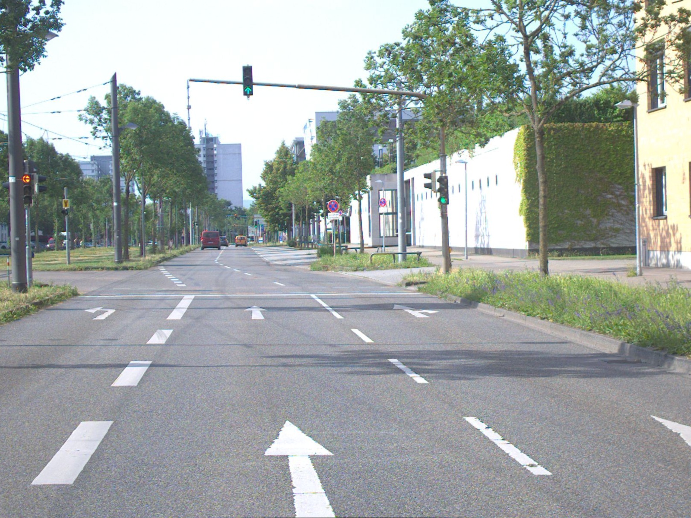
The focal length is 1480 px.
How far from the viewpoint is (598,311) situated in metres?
21.9

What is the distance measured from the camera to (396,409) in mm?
12422

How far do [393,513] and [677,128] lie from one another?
3784 cm

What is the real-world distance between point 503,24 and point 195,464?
23.9 m

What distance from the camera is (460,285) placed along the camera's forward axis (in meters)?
35.3

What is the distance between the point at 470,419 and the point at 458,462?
2078 mm

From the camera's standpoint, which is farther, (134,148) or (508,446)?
(134,148)

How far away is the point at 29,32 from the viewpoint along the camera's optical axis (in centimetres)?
3149

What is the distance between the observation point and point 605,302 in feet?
77.6

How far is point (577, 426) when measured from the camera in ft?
37.3

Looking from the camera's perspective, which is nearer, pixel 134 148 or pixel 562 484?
pixel 562 484

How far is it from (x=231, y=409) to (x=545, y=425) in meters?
2.68

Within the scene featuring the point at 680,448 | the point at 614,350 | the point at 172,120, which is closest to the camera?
the point at 680,448

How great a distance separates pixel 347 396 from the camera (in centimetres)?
1346

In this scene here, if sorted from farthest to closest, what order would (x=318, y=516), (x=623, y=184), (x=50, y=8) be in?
1. (x=623, y=184)
2. (x=50, y=8)
3. (x=318, y=516)

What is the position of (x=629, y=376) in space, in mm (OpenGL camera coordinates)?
(2897, -1191, -15129)

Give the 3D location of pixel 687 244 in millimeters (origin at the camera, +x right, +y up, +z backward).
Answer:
(10058, 434, -43490)

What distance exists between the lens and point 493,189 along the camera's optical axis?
3032 inches

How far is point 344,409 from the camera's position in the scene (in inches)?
492

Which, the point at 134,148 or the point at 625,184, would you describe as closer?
the point at 625,184

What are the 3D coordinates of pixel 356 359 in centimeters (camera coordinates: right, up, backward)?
(13, -117, -1732)

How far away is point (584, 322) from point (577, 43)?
11448 millimetres

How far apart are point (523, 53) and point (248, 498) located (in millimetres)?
24023
